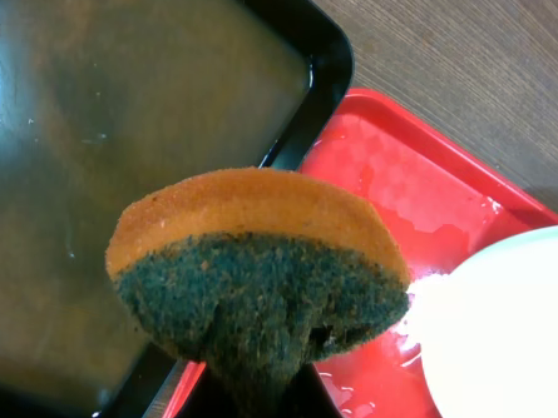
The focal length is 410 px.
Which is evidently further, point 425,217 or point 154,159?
point 425,217

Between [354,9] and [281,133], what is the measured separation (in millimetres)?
98

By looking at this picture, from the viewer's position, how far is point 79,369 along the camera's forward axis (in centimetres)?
22.6

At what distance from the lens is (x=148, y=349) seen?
0.772 feet

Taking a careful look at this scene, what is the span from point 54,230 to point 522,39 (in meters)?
0.363

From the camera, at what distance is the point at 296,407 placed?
0.065m

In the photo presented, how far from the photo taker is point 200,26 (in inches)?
9.00

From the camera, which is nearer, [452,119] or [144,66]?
[144,66]

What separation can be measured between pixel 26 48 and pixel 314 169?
0.174 metres

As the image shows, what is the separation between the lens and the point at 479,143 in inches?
12.66

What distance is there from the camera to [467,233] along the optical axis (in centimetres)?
32.5

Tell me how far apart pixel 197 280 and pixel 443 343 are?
0.961ft

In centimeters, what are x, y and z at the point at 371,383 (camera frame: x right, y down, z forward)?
(7.0, 13.2, 30.8)

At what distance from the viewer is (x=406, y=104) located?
291 mm

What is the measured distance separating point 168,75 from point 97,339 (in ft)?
0.511

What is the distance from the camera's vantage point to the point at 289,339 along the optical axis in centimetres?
6.9

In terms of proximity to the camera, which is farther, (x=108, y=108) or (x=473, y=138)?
(x=473, y=138)

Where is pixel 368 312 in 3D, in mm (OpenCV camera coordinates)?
(16, 19, 76)

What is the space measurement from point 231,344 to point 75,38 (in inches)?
7.97

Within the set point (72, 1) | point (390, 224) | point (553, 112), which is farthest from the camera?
point (553, 112)

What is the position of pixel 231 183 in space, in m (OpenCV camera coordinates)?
(-0.009, -0.005, 0.072)

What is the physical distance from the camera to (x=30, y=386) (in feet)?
0.711

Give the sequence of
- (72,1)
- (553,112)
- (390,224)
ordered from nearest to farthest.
(72,1) < (390,224) < (553,112)
